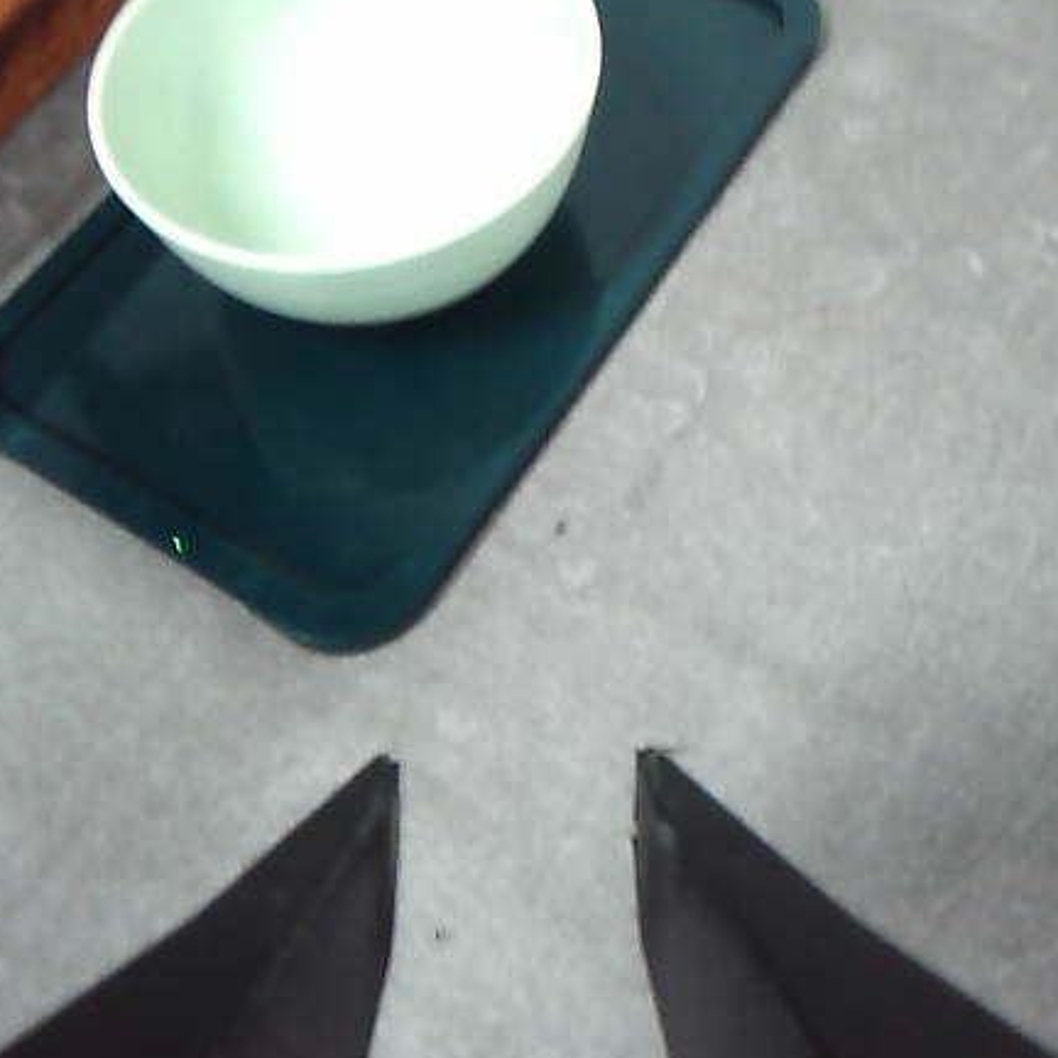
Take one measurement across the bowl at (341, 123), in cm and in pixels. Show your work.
Physical size ≈ 12.2 cm
Opposite edges: (91, 131), (584, 131)
Size in pixels = 584 - 91 = 493 px
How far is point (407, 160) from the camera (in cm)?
34.0
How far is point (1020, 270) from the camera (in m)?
0.320
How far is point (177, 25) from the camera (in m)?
0.303
